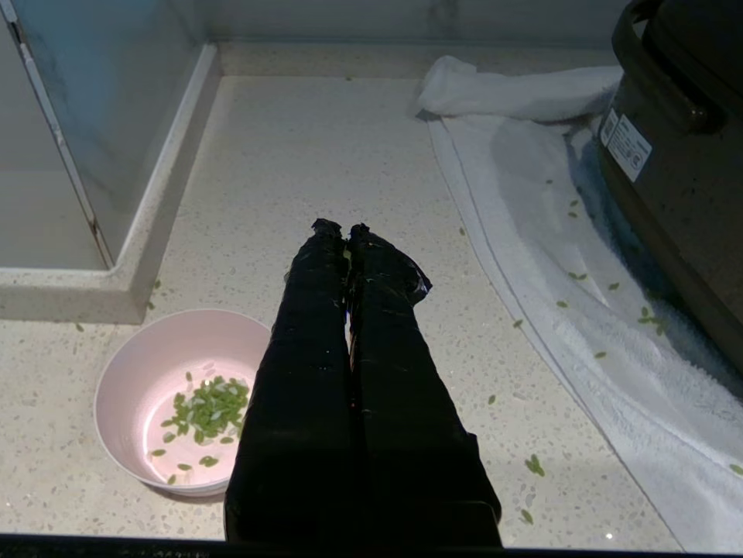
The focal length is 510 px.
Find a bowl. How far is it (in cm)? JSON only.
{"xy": [207, 343], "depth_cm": 34.5}
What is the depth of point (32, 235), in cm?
33.9
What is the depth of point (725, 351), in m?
0.326
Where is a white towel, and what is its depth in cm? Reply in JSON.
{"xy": [688, 425], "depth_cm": 32.2}
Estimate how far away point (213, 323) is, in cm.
34.0
